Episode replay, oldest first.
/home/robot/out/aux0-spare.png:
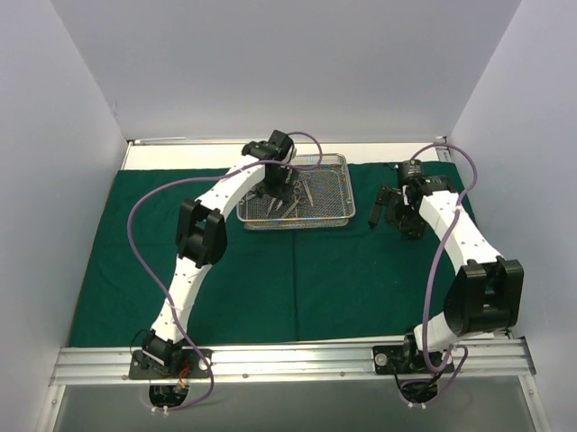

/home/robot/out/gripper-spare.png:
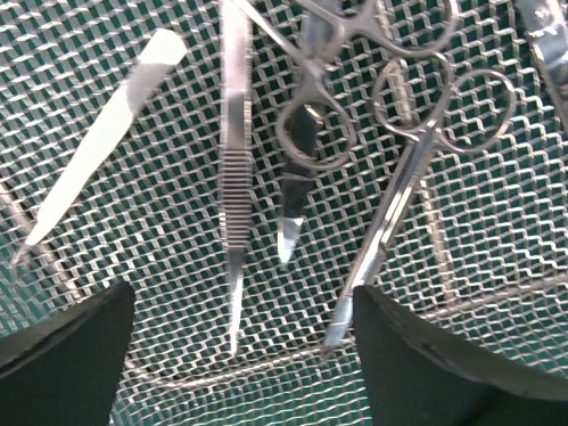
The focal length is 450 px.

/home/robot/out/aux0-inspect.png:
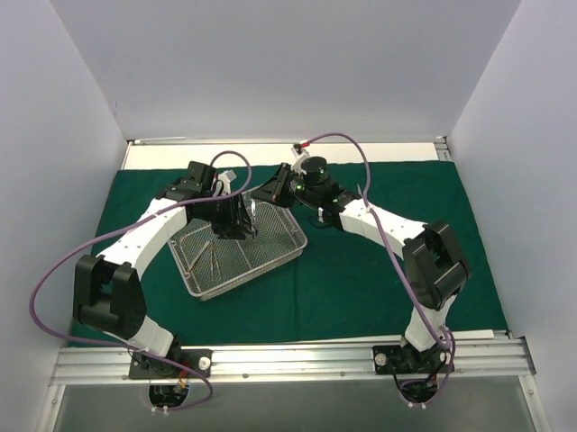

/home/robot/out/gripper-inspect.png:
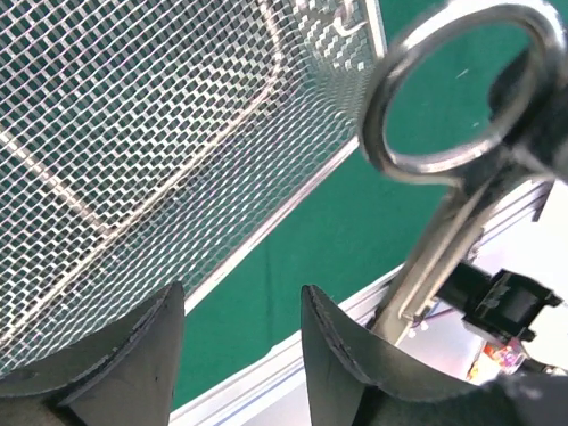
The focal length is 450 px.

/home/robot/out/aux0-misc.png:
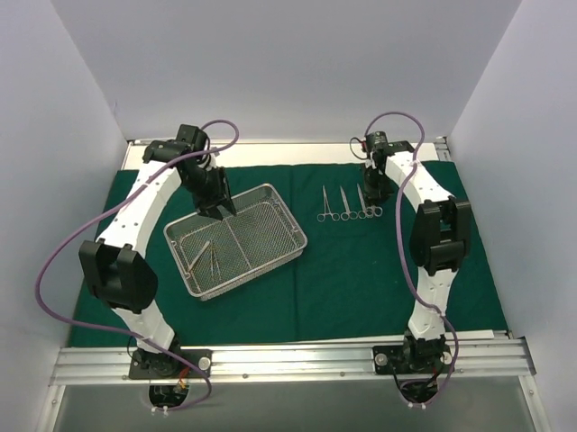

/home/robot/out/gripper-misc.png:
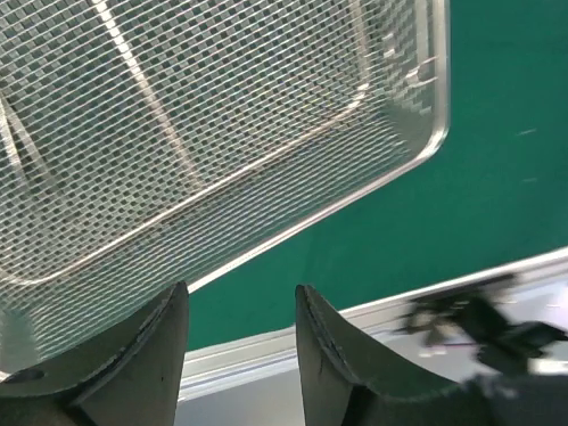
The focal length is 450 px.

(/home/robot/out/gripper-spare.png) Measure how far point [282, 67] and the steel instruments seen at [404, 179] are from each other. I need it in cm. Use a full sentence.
The actual distance between point [282, 67] and the steel instruments seen at [404, 179] is close to 6.2 cm.
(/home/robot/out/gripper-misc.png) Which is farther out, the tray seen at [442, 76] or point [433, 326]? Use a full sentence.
Comparing point [433, 326] and the tray seen at [442, 76], the more distant object is point [433, 326].
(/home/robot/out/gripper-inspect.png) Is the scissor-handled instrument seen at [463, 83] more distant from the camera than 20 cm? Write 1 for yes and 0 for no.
1
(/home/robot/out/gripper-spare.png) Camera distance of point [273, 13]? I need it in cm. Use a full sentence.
Point [273, 13] appears at a camera distance of 14.8 cm.
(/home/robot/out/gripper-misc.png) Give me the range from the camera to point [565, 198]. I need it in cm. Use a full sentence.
Relative to the camera, point [565, 198] sits at a depth of 60.4 cm.
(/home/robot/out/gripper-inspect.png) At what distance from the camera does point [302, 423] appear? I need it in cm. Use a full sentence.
Looking through the camera, point [302, 423] is about 55.3 cm away.
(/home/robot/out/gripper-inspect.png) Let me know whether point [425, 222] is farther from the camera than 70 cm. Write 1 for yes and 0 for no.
0
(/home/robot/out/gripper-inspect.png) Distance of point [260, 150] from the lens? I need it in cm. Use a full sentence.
In camera coordinates, point [260, 150] has a depth of 27.8 cm.
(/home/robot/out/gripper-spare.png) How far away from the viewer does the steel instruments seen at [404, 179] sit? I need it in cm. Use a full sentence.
Measured from the camera, the steel instruments seen at [404, 179] is 17.4 cm away.
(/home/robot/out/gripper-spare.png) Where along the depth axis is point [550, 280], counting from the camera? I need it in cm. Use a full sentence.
Seen from the camera, point [550, 280] lies at a depth of 19.8 cm.
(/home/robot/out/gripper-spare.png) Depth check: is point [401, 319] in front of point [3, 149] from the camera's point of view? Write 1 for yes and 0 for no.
1
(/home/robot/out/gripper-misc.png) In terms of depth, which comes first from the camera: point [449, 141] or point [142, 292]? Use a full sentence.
Weighing point [449, 141] against point [142, 292] for camera distance, the nearer is point [142, 292].
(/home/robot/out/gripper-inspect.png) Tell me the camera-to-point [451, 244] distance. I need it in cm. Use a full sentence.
Point [451, 244] appears at a camera distance of 8.2 cm.
